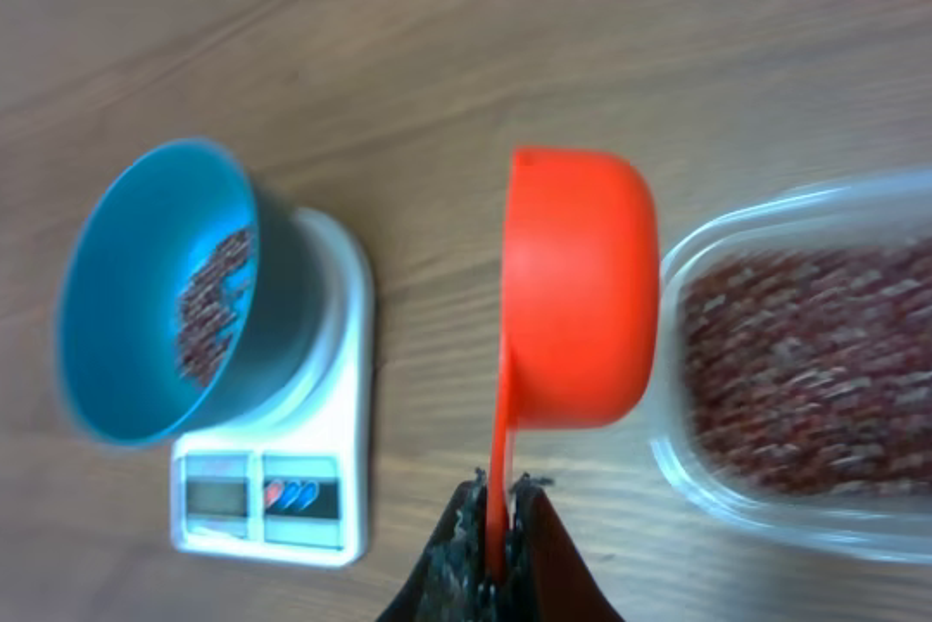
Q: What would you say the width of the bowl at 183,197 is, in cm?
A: 16.4 cm, roughly.
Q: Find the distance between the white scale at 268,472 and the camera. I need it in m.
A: About 0.344 m.
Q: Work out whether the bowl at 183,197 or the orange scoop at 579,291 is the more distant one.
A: The bowl lies farther out.
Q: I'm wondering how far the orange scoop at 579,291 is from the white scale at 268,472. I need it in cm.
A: It comes to 31.4 cm.
